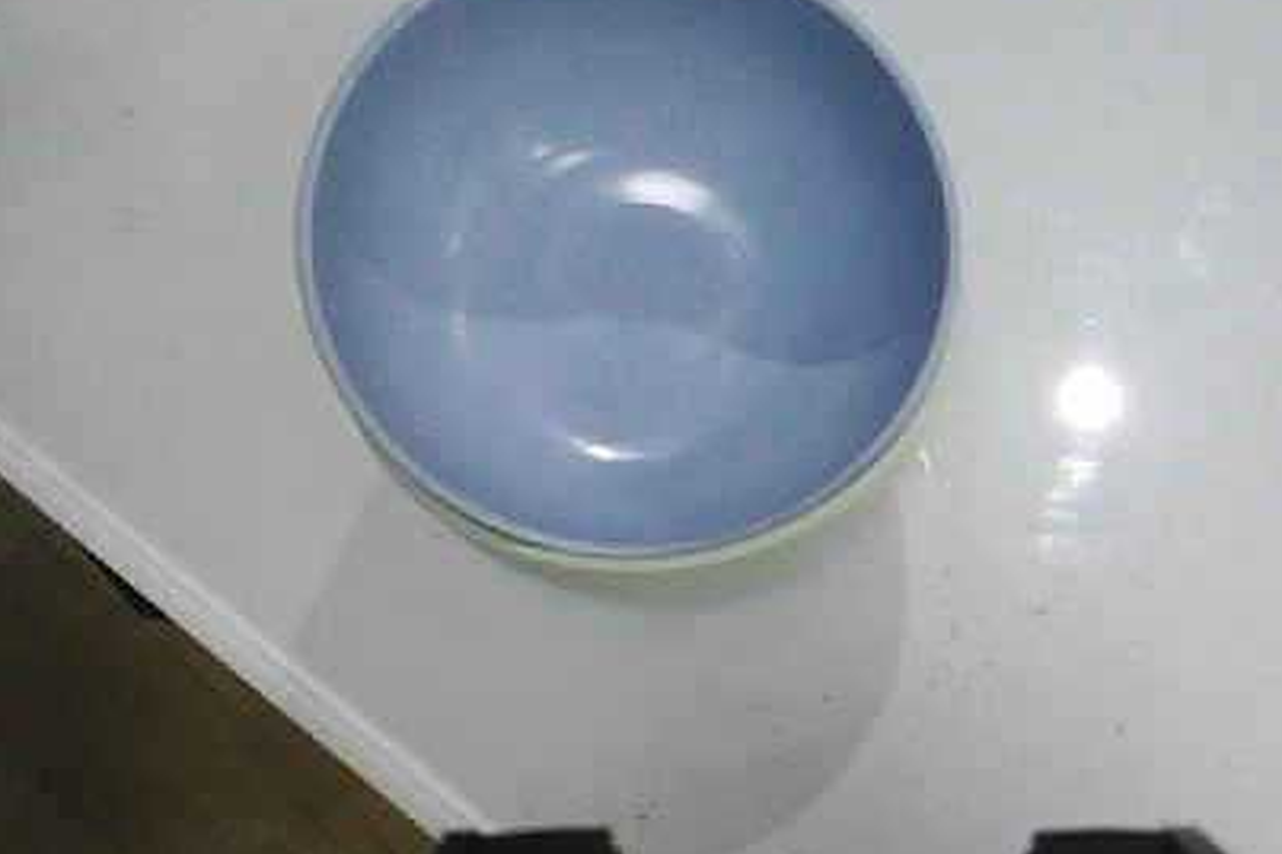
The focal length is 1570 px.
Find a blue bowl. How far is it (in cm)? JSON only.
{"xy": [629, 215], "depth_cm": 38.7}
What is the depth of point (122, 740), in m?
1.154
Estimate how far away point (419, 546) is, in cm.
37.6
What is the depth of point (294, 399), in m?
0.396
